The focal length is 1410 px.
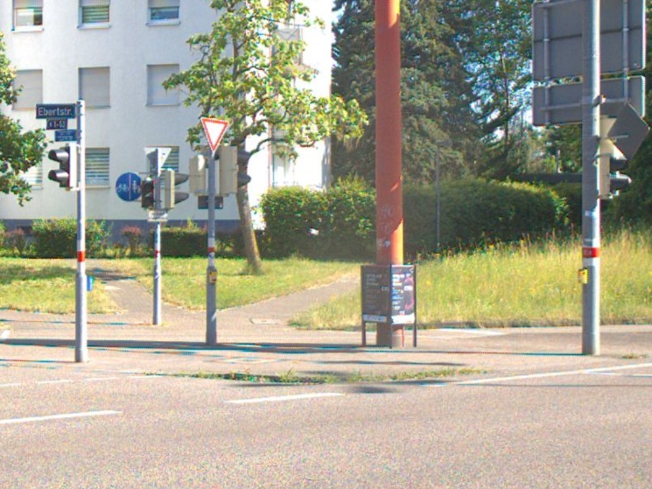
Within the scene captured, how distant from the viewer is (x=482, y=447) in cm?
1131

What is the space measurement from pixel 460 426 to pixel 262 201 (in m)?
30.6

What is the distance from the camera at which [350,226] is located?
4318 centimetres

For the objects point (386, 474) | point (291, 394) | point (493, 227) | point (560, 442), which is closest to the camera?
point (386, 474)

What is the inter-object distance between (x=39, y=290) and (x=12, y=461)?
991 inches

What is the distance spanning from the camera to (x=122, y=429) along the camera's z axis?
1240 centimetres

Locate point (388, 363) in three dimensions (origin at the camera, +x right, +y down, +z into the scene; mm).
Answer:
(859, 1578, 19903)

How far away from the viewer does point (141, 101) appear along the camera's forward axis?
49981mm

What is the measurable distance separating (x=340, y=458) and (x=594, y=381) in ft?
23.7

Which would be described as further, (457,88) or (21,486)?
(457,88)

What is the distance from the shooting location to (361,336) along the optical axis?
2667 centimetres

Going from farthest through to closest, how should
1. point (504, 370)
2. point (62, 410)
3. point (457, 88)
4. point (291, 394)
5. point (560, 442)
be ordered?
1. point (457, 88)
2. point (504, 370)
3. point (291, 394)
4. point (62, 410)
5. point (560, 442)

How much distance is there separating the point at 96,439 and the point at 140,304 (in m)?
22.0

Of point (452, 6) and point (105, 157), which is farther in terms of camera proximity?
point (452, 6)

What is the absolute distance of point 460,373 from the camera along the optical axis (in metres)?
18.4

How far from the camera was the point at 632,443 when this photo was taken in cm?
1163

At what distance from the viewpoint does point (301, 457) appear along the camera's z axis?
10772mm

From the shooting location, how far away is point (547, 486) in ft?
31.3

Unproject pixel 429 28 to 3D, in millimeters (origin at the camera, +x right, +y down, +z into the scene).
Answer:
(5167, -10423, 72388)

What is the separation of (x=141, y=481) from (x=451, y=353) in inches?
482

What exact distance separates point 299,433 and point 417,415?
1789 mm

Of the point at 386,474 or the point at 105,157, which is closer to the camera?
the point at 386,474

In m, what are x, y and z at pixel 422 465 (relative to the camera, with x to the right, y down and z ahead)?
(0.69, 1.53, 10.38)
